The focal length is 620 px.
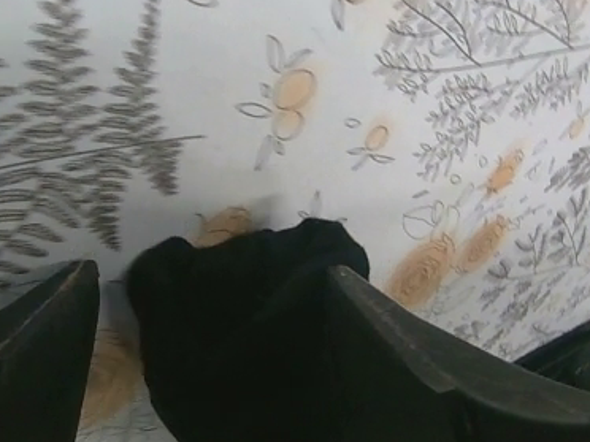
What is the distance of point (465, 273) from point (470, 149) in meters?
0.08

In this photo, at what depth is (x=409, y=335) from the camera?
0.335 feet

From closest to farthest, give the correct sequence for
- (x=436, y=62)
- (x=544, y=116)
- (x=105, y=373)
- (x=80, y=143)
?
(x=80, y=143) < (x=105, y=373) < (x=436, y=62) < (x=544, y=116)

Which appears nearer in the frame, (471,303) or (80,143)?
(80,143)

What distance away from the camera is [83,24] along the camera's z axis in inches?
4.47

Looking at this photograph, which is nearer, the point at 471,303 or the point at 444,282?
the point at 444,282

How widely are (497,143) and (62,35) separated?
0.585ft

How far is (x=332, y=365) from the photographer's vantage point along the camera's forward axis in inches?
5.83

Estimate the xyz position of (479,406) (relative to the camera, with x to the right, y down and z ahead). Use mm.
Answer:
(20, 20, 71)

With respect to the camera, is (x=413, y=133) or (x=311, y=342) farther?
(x=413, y=133)

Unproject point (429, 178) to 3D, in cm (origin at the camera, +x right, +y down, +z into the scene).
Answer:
(4.6, -1.5, 22.6)

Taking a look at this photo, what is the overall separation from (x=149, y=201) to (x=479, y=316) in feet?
0.75

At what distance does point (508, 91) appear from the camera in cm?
22.9

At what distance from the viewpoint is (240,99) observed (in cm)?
14.9

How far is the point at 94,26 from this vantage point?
0.12 metres

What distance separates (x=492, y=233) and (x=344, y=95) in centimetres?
13.9

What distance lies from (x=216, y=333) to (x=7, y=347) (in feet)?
0.21

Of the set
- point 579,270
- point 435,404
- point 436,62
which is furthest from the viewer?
point 579,270

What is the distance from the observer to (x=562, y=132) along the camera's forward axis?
27.6 cm

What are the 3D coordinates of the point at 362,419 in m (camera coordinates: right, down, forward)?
(0.012, 0.037, 0.119)

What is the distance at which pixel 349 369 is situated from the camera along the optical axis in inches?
5.10

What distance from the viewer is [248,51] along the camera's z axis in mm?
143

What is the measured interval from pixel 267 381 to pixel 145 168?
56 millimetres
